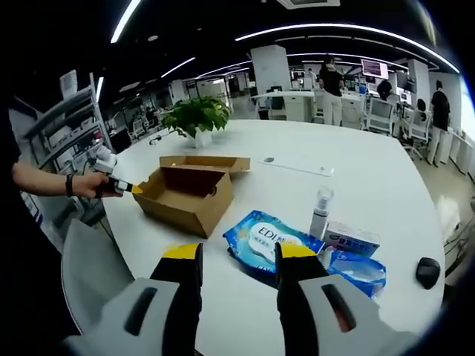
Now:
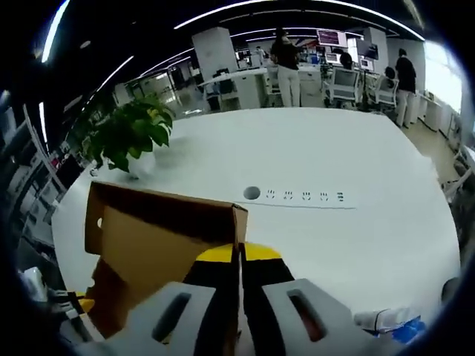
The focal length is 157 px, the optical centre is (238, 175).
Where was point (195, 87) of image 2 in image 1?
[249, 98]
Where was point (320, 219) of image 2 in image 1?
[304, 176]
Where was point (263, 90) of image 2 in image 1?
[310, 112]
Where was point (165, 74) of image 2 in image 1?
[222, 80]
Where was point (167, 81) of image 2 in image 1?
[223, 88]
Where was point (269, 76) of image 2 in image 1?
[316, 100]
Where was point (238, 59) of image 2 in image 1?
[292, 79]
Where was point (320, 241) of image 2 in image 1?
[299, 184]
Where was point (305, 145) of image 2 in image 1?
[313, 144]
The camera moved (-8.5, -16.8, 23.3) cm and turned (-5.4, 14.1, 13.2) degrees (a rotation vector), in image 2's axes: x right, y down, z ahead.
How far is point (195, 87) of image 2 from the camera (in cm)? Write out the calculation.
In image 1: (249, 98)
Lens distortion: too large to triangulate
Estimated depth ≈ 469.1 cm
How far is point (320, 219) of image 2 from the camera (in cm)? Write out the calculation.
In image 1: (304, 176)
Lens distortion: too large to triangulate
Estimated depth ≈ 27.8 cm
